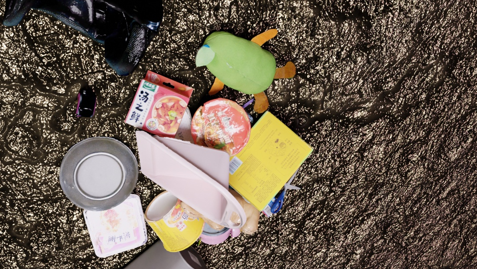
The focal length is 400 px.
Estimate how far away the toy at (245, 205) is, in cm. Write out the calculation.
Endpoints: (181, 203), (260, 214)
Real size ≈ 21.1 cm
Size in the image = √((260 − 181)² + (214 − 203)²) = 80 px
Distance = focal length × real size ÷ size in the image = 400 × 21.1 ÷ 80 = 105.5 cm
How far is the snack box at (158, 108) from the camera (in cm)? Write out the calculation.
Endpoints: (170, 79), (148, 132)
Real size ≈ 12.7 cm
Size in the image = √((170 − 148)² + (132 − 79)²) = 57 px
Distance = focal length × real size ÷ size in the image = 400 × 12.7 ÷ 57 = 89.1 cm
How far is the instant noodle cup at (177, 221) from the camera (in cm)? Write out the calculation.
Endpoints: (149, 204), (194, 242)
Real size ≈ 15.6 cm
Size in the image = √((194 − 149)² + (242 − 204)²) = 59 px
Distance = focal length × real size ÷ size in the image = 400 × 15.6 ÷ 59 = 105.8 cm
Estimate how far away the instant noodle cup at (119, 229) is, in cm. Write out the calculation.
Endpoints: (89, 236), (144, 219)
Real size ≈ 14.8 cm
Size in the image = √((144 − 89)² + (236 − 219)²) = 58 px
Distance = focal length × real size ÷ size in the image = 400 × 14.8 ÷ 58 = 102.1 cm
